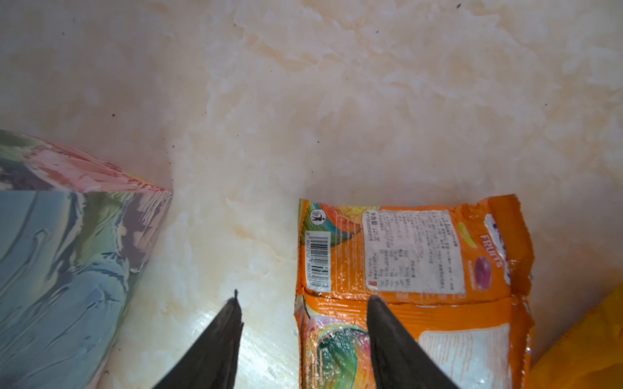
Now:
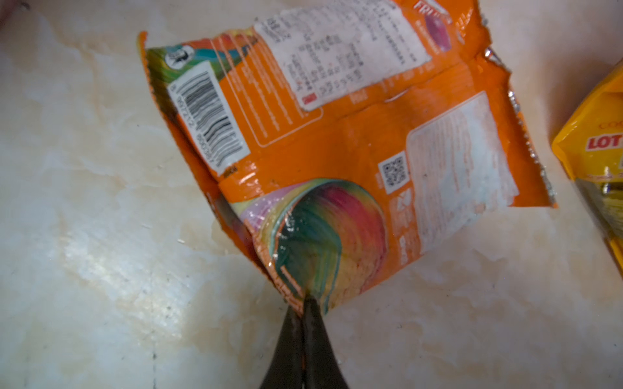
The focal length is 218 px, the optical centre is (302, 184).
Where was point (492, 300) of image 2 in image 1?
out of view
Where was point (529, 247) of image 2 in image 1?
out of view
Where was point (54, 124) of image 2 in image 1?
out of view
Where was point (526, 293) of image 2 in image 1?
out of view
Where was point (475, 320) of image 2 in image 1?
out of view
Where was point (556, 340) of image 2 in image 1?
out of view
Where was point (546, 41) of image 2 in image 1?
hidden
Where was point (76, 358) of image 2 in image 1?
out of view
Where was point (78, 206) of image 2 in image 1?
out of view
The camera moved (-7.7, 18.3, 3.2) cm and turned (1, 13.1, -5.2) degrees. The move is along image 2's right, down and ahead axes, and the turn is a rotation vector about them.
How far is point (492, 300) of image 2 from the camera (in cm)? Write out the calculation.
Same point in image 1: out of view, so can't triangulate
Estimated depth ≈ 13.1 cm
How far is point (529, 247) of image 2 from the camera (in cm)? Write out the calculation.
Same point in image 1: out of view, so can't triangulate
Estimated depth ≈ 14.1 cm
